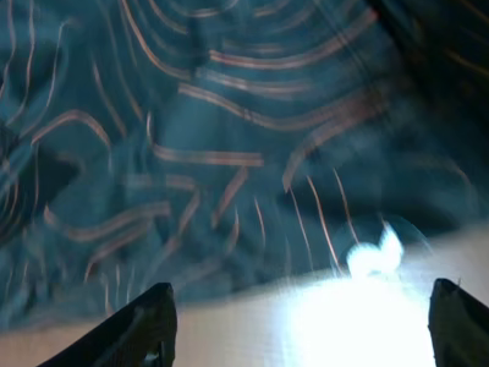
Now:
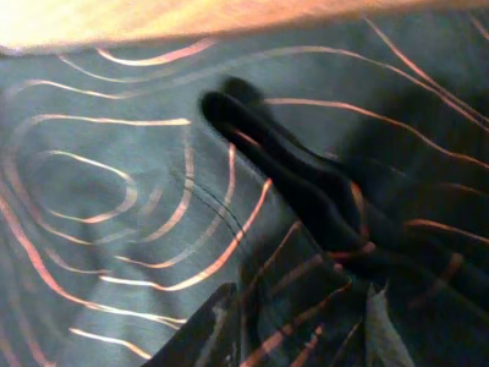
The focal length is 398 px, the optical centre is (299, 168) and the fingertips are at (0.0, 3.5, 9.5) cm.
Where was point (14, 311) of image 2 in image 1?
[116, 72]
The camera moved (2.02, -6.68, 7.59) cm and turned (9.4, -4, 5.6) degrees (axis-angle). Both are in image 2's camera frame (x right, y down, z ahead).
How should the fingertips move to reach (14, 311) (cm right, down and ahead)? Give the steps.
Same point in image 1: (116, 72)
Lens distortion: small
With the camera's turn undone = (116, 72) rotated by (-9.4, 4, -5.6) degrees = (147, 157)
Disparity in y = 157 - 311 = -154 px
Pixels from centre = 157 - 168 = -11 px
Depth = (focal length * move down - pixels from centre * move ahead) / disparity = (398 * (-6.68) - (-11) * 7.59) / (-154) = (-2658.64 - (-83.49)) / (-154) = -2575.15 / (-154) = 16.7 cm
Right of the camera ≈ -12.1 cm
Down from the camera ≈ 6.1 cm
From the fingertips = (right, down, depth) - fingertips = (-12.1, 6.1, 16.7) - (0.0, 3.5, 9.5) = (-12.1, 2.6, 7.2) cm
Would the fingertips close on that exact spot? no
